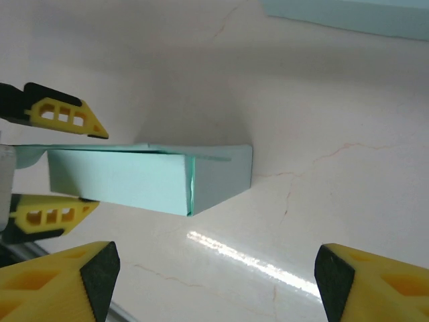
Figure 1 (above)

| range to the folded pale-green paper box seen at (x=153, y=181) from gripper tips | 0.09m |
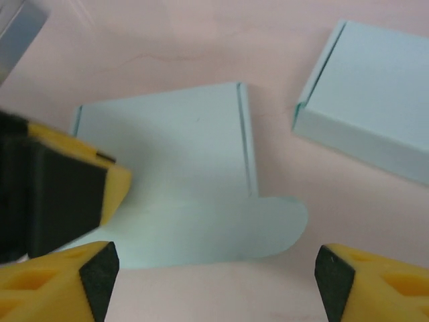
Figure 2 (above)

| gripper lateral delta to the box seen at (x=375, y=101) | Right 0.12m |
